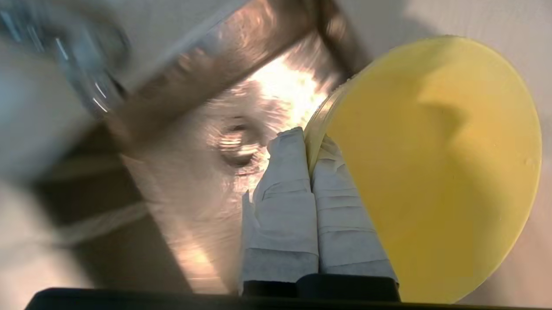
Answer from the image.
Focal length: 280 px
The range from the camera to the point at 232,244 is six hundred two millimetres.
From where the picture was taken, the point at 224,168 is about five hundred eighty-eight millimetres away.
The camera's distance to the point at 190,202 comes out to six hundred thirteen millimetres.
